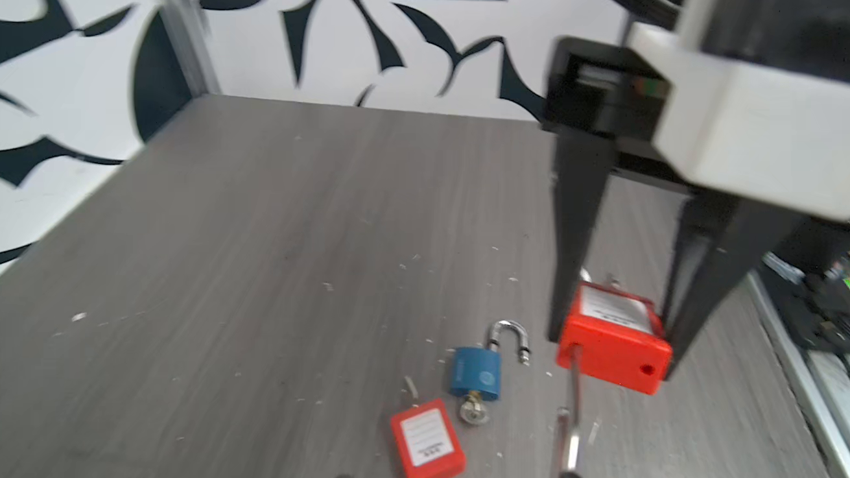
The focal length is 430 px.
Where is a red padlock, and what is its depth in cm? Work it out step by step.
Location: (613, 325)
Edge pixels: (605, 380), (632, 294)
Span in pixels = √((632 - 605)² + (380 - 294)²) = 90 px
Actual span ≈ 3.8 cm
Distance from the camera = focal length × actual span / span in pixels = 430 × 3.8 / 90 = 18.2 cm
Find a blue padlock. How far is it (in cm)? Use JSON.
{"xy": [478, 362], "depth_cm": 34.0}
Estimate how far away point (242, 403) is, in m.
0.329
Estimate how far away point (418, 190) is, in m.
0.517
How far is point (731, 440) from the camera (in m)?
0.317
